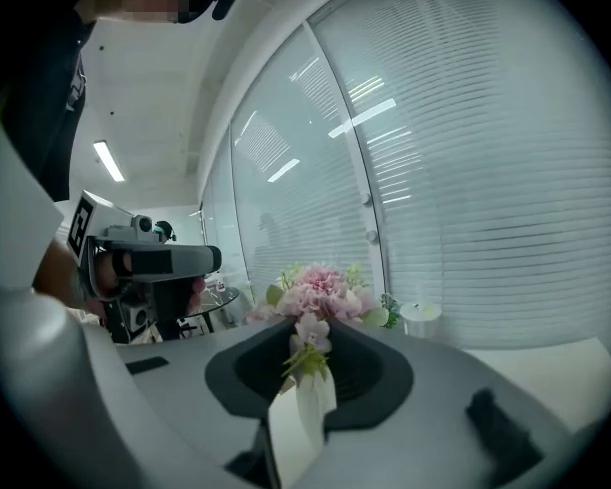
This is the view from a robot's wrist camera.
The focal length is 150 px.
Query: Estimate how far from the lens the surface at (318, 113) is.
Result: 474 mm.
Query: In this picture, how far from the camera is the surface at (208, 249)?
Result: 123 mm.
Query: Could you work out the distance between the surface at (262, 192) and the surface at (208, 249)?
Result: 801 mm.
Query: Tell me whether the surface at (184, 175) is closer to the camera than the surface at (262, 192). Yes or no?
Result: No.
Query: From the camera's viewpoint, is the surface at (431, 281) closer in than the surface at (369, 173)? Yes or no?
Result: Yes.
Query: How far away does the surface at (175, 190) sit from the point where this was shot?
Result: 3012 mm.
